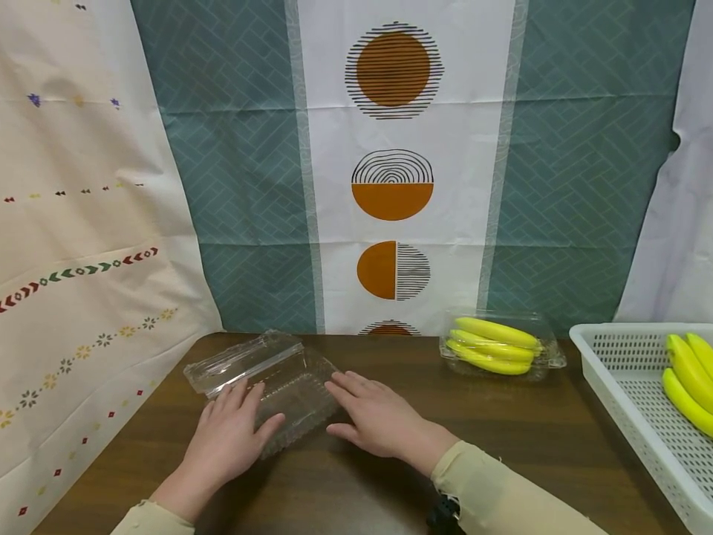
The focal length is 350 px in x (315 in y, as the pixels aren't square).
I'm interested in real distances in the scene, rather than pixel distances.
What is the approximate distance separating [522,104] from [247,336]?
0.765 m

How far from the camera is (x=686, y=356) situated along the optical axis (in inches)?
21.59

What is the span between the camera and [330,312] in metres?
0.786

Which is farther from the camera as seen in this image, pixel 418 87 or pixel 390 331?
pixel 390 331

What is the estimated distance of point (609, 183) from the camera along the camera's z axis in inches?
23.19

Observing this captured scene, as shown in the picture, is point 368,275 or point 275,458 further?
point 368,275

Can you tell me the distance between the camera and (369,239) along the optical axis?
70.4 centimetres

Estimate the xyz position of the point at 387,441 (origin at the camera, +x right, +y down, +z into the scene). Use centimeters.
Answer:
(3.8, 23.7, 43.1)

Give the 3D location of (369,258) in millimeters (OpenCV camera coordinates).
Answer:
(27, -20, 726)

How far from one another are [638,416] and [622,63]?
0.558m

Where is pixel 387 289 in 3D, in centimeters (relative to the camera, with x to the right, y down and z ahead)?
(6.6, 5.1, 74.4)

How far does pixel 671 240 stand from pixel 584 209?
197 mm

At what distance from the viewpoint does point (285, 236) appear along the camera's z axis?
0.704 m

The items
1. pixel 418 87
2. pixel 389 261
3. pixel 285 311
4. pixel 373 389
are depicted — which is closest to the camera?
pixel 373 389

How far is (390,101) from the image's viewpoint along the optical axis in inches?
23.30

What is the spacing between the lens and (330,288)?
0.760 m

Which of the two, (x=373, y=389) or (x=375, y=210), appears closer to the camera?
(x=373, y=389)

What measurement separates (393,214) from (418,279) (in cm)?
16.2

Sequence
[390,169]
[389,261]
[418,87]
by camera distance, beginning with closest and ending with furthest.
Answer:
[418,87] < [390,169] < [389,261]

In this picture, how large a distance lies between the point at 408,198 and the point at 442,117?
0.161 meters

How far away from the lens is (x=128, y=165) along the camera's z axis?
24.27 inches

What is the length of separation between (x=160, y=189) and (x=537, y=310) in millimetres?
781

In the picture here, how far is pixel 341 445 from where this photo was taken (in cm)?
54.6
